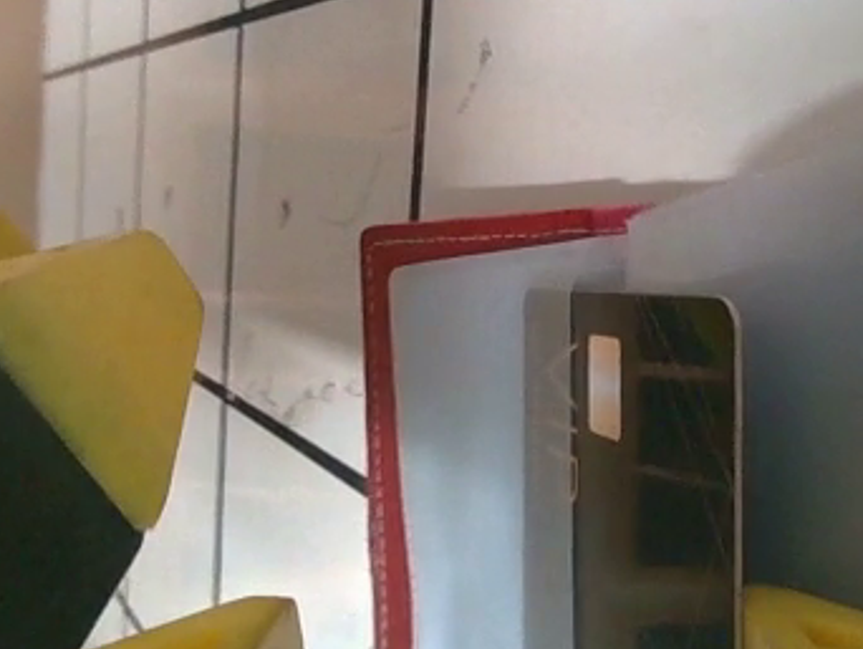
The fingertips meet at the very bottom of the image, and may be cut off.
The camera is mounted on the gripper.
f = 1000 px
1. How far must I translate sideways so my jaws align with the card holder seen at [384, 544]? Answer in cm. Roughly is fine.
I'd say 2 cm to the left.
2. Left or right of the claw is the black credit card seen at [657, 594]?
I'd say right.
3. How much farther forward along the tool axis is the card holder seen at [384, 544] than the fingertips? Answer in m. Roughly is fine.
0.07 m along the approach axis.
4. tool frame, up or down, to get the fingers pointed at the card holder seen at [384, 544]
It's down.
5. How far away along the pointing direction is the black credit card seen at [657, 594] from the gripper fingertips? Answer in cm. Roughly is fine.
Approx. 1 cm.
